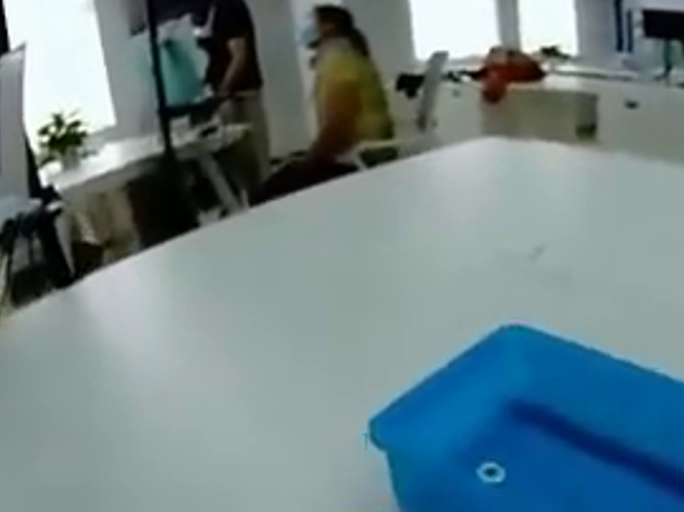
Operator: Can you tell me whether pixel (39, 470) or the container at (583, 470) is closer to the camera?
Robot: The container at (583, 470) sits closer.
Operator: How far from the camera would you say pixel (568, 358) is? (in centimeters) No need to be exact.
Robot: 27cm.
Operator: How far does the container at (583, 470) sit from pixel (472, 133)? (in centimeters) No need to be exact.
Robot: Just about 309cm.
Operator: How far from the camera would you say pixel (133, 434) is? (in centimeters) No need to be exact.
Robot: Roughly 34cm from the viewpoint.
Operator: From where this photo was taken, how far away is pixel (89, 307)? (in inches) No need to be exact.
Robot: Pixel (89, 307) sits about 23in away.
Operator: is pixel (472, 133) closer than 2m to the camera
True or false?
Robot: false
